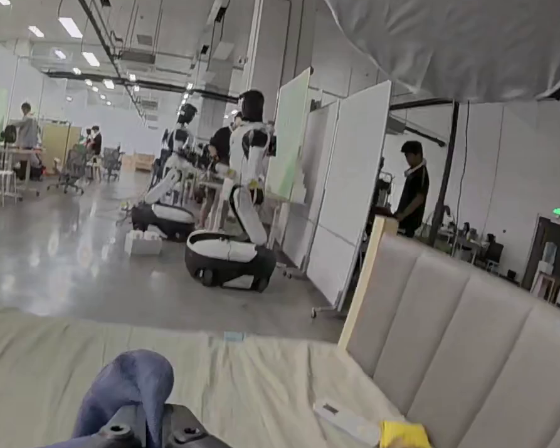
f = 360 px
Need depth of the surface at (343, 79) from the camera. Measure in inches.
271.1 in.
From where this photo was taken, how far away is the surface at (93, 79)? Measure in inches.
238.6 in.
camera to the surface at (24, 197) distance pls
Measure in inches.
171.0 in.
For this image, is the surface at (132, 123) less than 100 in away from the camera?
Nope.
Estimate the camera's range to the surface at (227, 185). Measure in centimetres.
274.7 cm.
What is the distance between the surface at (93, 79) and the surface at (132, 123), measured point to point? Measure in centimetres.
123.8 cm.
